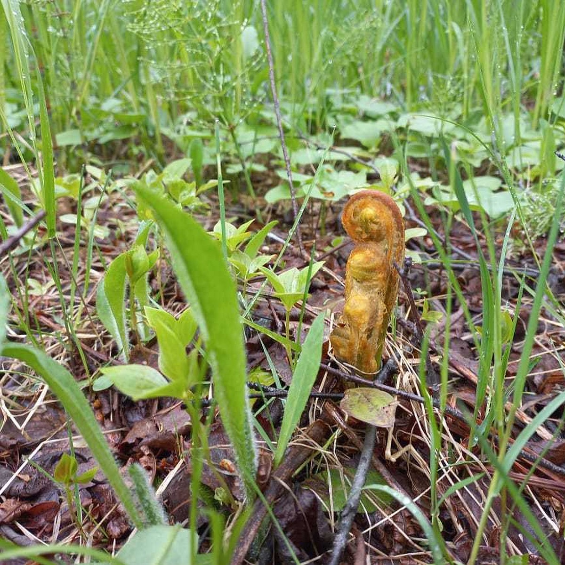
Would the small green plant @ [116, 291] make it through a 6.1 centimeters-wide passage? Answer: yes
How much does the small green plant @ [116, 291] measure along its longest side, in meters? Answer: The longest measurement of the small green plant @ [116, 291] is around 0.067 meters.
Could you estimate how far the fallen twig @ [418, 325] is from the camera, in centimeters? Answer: Along the camera's viewing axis, the fallen twig @ [418, 325] is 38.2 centimeters out.
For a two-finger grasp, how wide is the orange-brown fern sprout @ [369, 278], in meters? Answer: The estimated width of the orange-brown fern sprout @ [369, 278] is 0.023 meters.
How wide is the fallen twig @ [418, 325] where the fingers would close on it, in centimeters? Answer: The fallen twig @ [418, 325] measures 0.4 centimeters across.
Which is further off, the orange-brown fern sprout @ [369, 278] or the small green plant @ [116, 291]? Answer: In this photo, of the orange-brown fern sprout @ [369, 278] and the small green plant @ [116, 291], the more distant one is the small green plant.
